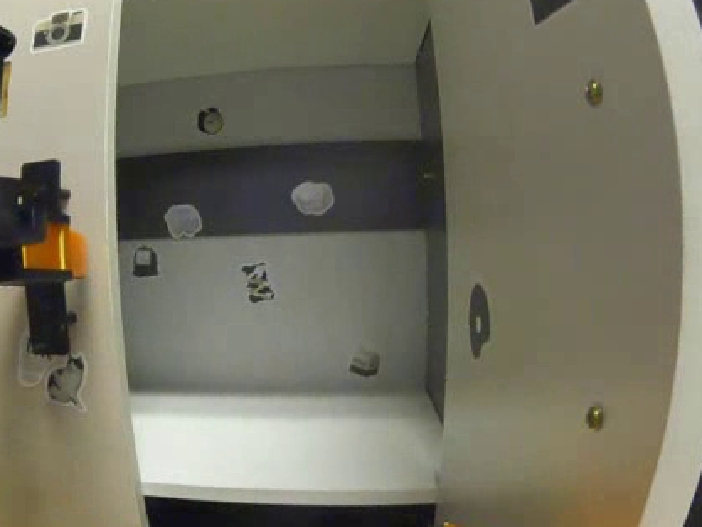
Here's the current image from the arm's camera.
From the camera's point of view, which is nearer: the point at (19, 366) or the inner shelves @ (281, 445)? The point at (19, 366)
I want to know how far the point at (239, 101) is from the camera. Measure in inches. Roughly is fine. 24 inches
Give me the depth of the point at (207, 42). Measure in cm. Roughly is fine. 50 centimeters
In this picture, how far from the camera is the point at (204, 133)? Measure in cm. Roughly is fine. 61 centimeters
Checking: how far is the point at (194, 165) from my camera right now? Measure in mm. 613 millimeters
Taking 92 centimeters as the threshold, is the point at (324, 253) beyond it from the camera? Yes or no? No
